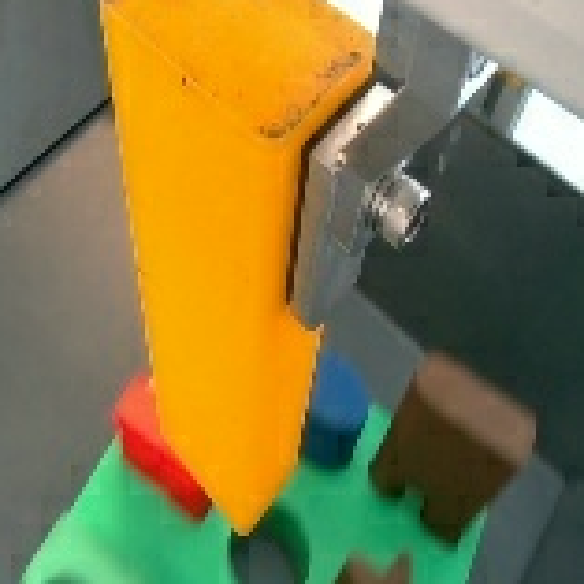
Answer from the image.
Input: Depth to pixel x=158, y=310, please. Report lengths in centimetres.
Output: It's 18.2 cm away.
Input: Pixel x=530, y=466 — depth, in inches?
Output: The depth is 18.7 in.
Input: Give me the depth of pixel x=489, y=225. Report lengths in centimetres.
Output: Close to 44.6 cm.
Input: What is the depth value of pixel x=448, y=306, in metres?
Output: 0.484 m or so.
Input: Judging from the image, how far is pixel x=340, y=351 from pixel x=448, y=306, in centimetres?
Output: approx 8.9 cm
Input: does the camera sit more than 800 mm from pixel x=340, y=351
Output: no
